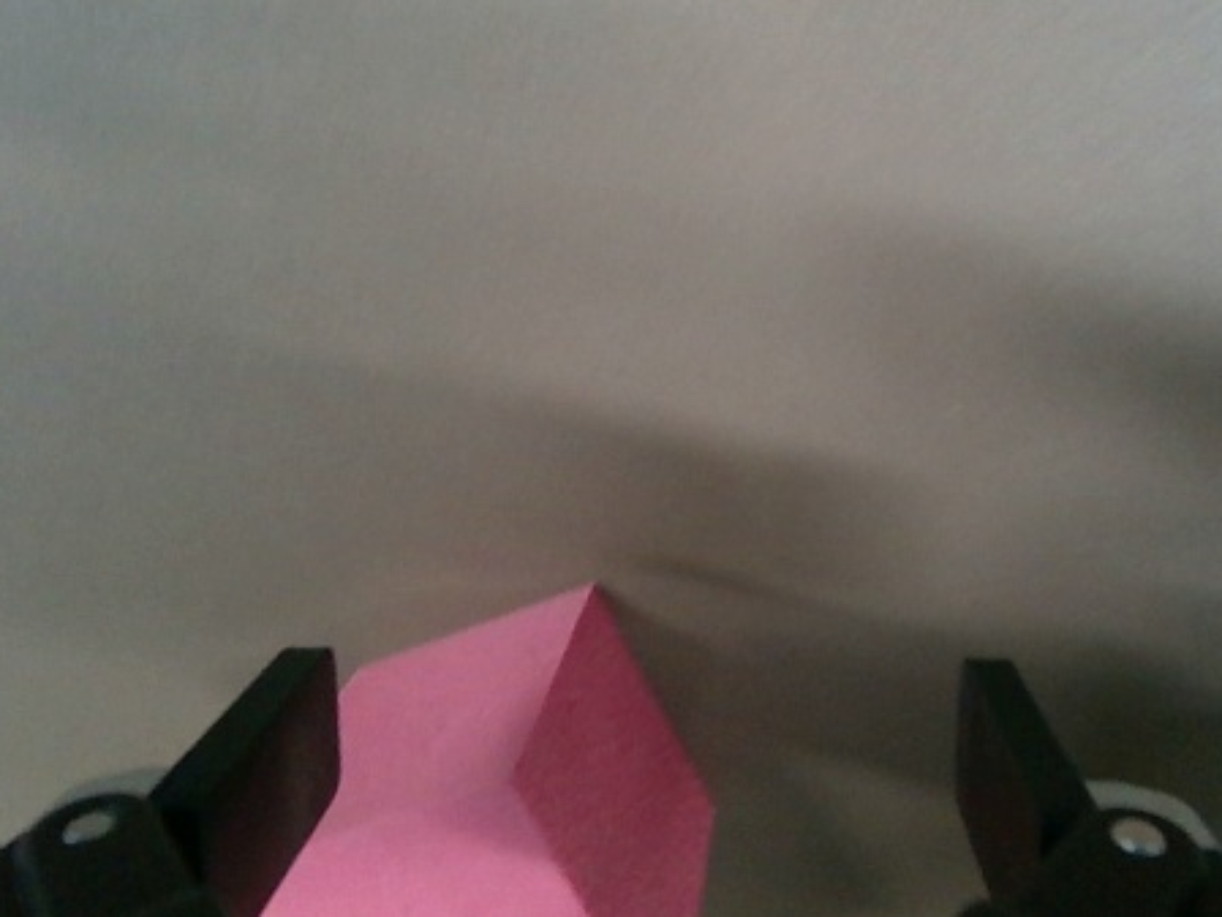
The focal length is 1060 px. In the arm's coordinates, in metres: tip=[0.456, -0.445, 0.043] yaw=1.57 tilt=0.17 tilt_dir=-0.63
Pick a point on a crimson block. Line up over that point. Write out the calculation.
Crimson block: pixel (493, 817)
Spot straight below the gripper: (690, 563)
Offset right in the picture ≈ -0.023 m
Offset up in the picture ≈ -0.013 m
Picture right, in the arm's axes = (cos(yaw), sin(yaw)) = (cos(1.57), sin(1.57)) = (0.001, 1.000)
Picture up, in the arm's axes = (-sin(yaw), cos(yaw)) = (-1.000, 0.001)
Move = offset right × picture right + offset up × picture up = -0.023 × (0.001, 1.000) + (-0.013) × (-1.000, 0.001) = (0.013, -0.023) m
New position = tip + move = (0.456, -0.445) + (0.013, -0.023) = (0.469, -0.468) m
Distance to move = √(0.013² + (-0.023)²) = 0.026 m
Lined up before moving (within 0.02 m)? 0.026 ≥ 0.02, so no
